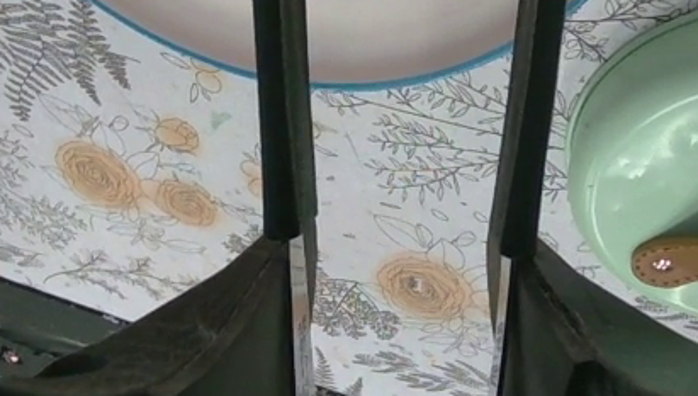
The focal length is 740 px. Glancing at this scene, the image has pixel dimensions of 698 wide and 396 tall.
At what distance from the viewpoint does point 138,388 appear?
0.193 feet

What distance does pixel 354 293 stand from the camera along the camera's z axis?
325mm

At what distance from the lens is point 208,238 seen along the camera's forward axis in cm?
33.1

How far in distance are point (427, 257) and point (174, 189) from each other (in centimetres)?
10.9

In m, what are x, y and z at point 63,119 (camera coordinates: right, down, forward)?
(-0.115, -0.032, 0.305)

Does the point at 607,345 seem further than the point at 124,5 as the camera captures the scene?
No

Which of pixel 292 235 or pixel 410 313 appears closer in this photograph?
pixel 292 235

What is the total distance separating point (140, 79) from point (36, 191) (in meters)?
0.11

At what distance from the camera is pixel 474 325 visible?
0.31m

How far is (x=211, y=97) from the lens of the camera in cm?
26.7

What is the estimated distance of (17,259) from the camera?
40.0cm

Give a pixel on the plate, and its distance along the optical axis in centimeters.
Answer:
(408, 22), 20.3 centimeters

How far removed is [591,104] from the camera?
0.21 meters

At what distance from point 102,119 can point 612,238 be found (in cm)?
19.8

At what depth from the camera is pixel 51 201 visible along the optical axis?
1.150 ft

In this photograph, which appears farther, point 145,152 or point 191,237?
point 191,237

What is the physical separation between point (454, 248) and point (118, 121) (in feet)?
0.46

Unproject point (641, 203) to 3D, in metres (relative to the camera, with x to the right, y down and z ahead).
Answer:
(0.084, 0.001, 0.206)
